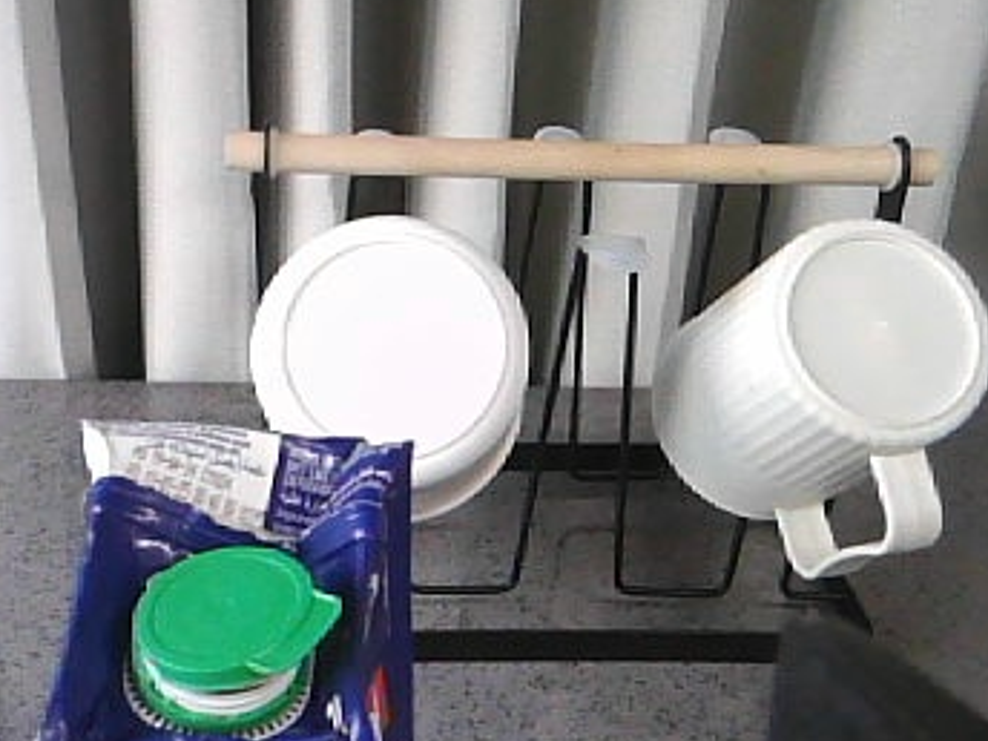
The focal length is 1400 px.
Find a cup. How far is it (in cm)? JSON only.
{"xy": [811, 386], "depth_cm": 42.3}
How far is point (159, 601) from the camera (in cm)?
23.5
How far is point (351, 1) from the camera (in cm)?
59.2
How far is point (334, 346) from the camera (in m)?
0.429
